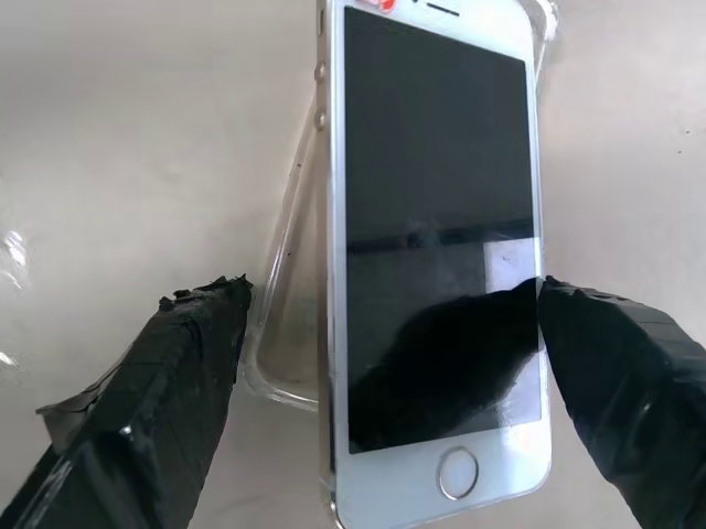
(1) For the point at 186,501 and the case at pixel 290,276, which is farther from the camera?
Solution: The case at pixel 290,276.
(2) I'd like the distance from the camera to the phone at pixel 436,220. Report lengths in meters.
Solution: ~0.092 m.
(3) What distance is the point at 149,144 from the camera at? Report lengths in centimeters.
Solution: ~9.9 cm.
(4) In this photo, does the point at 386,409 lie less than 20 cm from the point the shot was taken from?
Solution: Yes.
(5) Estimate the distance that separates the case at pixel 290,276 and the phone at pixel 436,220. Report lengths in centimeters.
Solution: ~3.6 cm.
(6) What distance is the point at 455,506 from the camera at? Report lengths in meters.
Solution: ~0.088 m.
